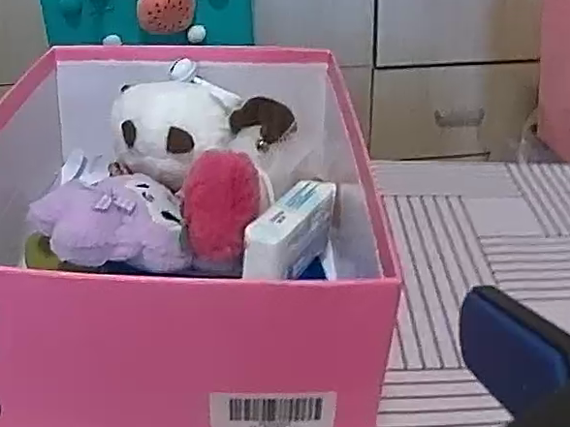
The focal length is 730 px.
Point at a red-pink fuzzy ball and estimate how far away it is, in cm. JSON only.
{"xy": [221, 196], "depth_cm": 38.5}
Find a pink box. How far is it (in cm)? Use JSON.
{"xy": [124, 375], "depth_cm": 26.8}
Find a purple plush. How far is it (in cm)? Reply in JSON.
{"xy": [118, 218], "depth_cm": 39.0}
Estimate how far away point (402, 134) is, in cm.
134.0
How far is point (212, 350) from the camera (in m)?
0.260
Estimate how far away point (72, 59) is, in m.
0.519
